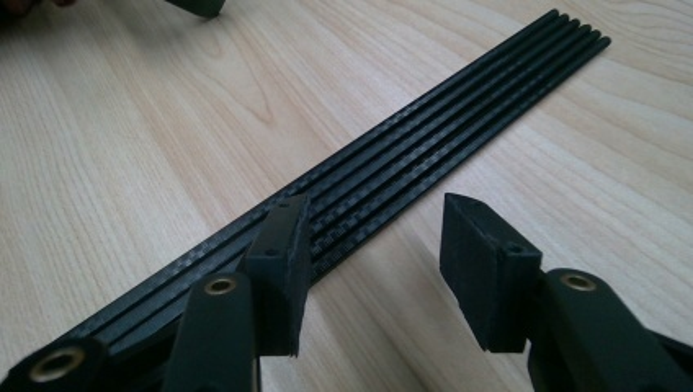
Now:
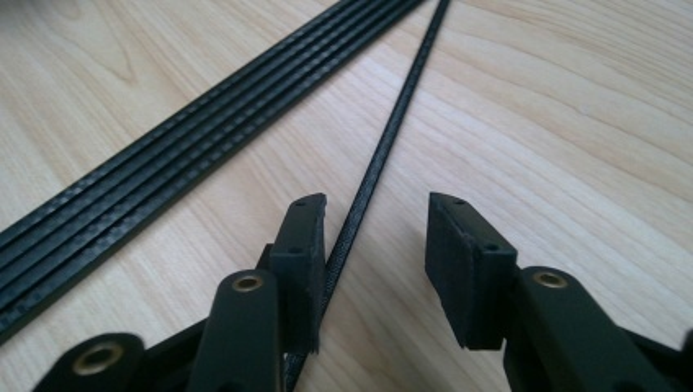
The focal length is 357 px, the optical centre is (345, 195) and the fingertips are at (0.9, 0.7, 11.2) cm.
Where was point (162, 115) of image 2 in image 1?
[300, 161]
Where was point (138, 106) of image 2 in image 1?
[276, 150]
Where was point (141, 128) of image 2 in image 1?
[280, 172]
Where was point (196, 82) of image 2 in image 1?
[334, 129]
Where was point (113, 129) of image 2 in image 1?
[253, 171]
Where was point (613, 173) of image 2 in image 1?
out of view
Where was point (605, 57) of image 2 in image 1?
out of view
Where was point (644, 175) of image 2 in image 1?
out of view
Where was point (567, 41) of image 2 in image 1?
out of view
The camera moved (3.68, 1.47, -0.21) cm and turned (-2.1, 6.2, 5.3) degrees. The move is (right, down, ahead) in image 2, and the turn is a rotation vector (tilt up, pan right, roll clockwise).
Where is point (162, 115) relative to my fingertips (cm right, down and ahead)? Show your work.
In image 1: (300, 161)
Lens distortion: small
With the camera's turn undone = (300, 161) rotated by (2.1, -6.2, -5.3) degrees = (256, 153)
Parallax in x = 256 − 162 = 94 px
Pixels from centre = 256 − 345 = -89 px
Depth = (focal length × move right − pixels from centre × move ahead) ÷ parallax = (357 × 3.68 − (-89) × (-0.21)) ÷ 94 = (1313.76 − 18.69) ÷ 94 = 1295.07 ÷ 94 = 13.8 cm
Right of the camera = (x − centre x) × depth ÷ focal length = (162 − 345) × 13.8 ÷ 357 = -7.1 cm
Down from the camera = (y − centre y) × depth ÷ focal length = (115 − 195) × 13.8 ÷ 357 = -3.1 cm
From the fingertips = (right, down, depth) − fingertips = (-7.1, -3.1, 13.8) − (0.9, 0.7, 11.2) = (-8.0, -3.8, 2.6) cm
Is that point where the fingertips would close? no
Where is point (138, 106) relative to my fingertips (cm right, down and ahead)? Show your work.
In image 1: (276, 150)
Lens distortion: small
With the camera's turn undone = (276, 150) rotated by (2.1, -6.2, -5.3) degrees = (230, 144)
Parallax in x = 230 − 138 = 92 px
Pixels from centre = 230 − 345 = -115 px
Depth = (focal length × move right − pixels from centre × move ahead) ÷ parallax = (357 × 3.68 − (-115) × (-0.21)) ÷ 92 = (1313.76 − 24.15) ÷ 92 = 1289.61 ÷ 92 = 14.0 cm
Right of the camera = (x − centre x) × depth ÷ focal length = (138 − 345) × 14.0 ÷ 357 = -8.1 cm
Down from the camera = (y − centre y) × depth ÷ focal length = (106 − 195) × 14.0 ÷ 357 = -3.5 cm
From the fingertips = (right, down, depth) − fingertips = (-8.1, -3.5, 14.0) − (0.9, 0.7, 11.2) = (-9.0, -4.2, 2.8) cm
Is that point where the fingertips would close? no
